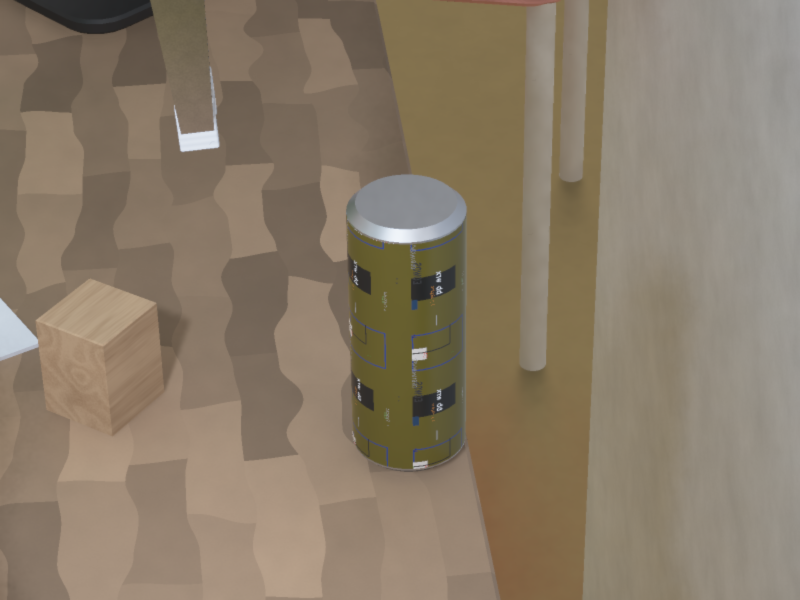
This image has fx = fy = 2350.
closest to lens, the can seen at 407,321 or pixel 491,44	can seen at 407,321
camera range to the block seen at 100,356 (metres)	1.09
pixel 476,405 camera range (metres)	2.43
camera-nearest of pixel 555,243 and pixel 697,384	pixel 697,384
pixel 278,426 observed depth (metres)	1.12
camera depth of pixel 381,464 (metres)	1.09
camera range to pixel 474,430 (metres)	2.40
